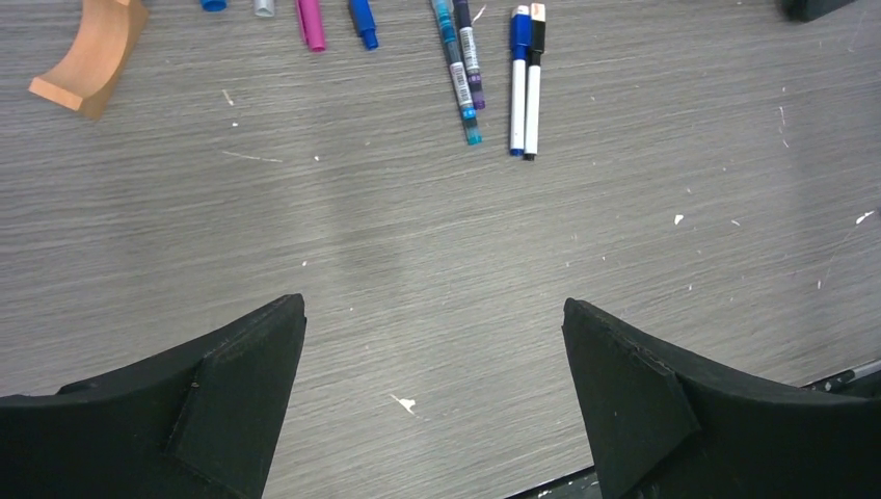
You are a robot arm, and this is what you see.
> Relative to my gripper, is the blue-capped pen seen at <365, 26> on the left or the right?
Left, that's it.
> which way to nudge the arm for the pink cap seen at <313, 42>, left or right
The answer is left.
> how far do the fingers have to go forward to get to the pink cap seen at <313, 42>
Close to 215 mm.
> The orange curved strip seen at <78, 83> sideways from the fingers: how far?
Roughly 206 mm to the left.
> How far does the TCP still need to travel forward to reach the level of the orange curved strip seen at <78, 83>?
Around 156 mm to go.
> how far do the fingers have to go forward to get to the blue-capped pen seen at <365, 26>
228 mm more.
